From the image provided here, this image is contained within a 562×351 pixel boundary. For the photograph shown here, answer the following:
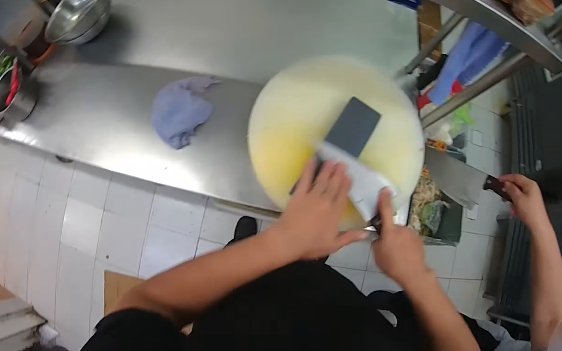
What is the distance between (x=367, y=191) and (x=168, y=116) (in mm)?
451

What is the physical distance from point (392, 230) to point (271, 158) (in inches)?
9.88

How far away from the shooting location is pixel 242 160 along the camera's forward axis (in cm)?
64.7

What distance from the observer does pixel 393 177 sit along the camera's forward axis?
1.693 feet

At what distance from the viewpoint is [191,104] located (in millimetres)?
603

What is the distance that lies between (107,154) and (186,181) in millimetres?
227

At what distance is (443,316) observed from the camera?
13.29 inches

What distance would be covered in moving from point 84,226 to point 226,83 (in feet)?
4.123

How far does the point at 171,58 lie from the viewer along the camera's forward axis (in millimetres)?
692

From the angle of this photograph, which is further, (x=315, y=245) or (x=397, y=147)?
(x=397, y=147)

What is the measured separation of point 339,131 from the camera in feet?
1.685

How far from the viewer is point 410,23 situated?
707 millimetres

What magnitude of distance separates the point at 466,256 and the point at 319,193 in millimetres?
1450

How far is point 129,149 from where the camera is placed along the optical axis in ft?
1.997

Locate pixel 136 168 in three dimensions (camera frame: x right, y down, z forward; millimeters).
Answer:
(-337, -14, 609)

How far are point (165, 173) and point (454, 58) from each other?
2.279 ft

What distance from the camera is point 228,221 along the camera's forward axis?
1417 millimetres

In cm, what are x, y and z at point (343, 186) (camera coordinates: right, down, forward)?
(10.5, 1.9, 47.2)

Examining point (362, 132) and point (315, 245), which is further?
point (362, 132)

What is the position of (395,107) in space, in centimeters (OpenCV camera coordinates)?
(23.1, -13.6, 53.0)
